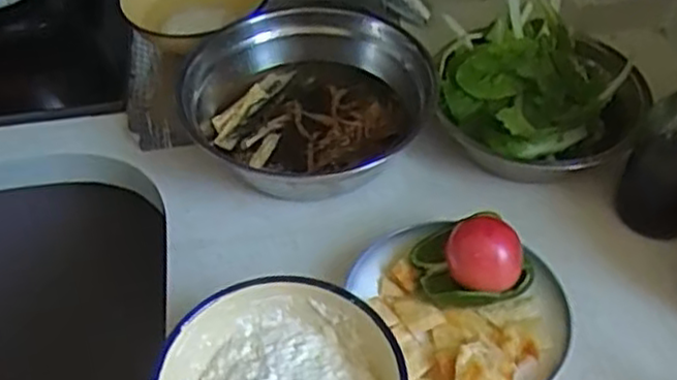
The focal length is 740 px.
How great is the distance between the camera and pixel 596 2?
0.874m

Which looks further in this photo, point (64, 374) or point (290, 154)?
point (64, 374)

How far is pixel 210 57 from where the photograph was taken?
82.1 cm

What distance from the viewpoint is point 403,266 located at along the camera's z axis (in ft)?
2.100

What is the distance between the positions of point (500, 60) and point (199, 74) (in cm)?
32.3

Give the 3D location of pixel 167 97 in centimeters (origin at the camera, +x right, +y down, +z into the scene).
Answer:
(-20.8, -11.3, 89.7)

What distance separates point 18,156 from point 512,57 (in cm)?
55.3

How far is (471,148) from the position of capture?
2.465 feet

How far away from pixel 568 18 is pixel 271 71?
13.57 inches

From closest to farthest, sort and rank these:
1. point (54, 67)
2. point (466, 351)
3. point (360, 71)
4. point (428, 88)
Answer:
point (466, 351) < point (428, 88) < point (360, 71) < point (54, 67)

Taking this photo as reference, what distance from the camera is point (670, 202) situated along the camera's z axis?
2.181 ft

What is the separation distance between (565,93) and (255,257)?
0.341m

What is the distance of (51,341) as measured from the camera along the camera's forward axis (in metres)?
1.248

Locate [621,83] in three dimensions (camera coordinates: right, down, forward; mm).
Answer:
(286, -108, 758)

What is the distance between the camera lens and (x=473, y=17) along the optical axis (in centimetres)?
101.3

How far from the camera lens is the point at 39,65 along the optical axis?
3.418 ft

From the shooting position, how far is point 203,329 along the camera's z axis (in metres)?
0.569

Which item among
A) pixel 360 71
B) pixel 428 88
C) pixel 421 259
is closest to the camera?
pixel 421 259

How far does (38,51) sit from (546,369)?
799mm

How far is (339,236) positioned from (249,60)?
252mm

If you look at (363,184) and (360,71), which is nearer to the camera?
(363,184)

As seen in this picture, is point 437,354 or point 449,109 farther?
point 449,109

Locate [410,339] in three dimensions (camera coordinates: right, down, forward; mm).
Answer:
(58, 119, 596)
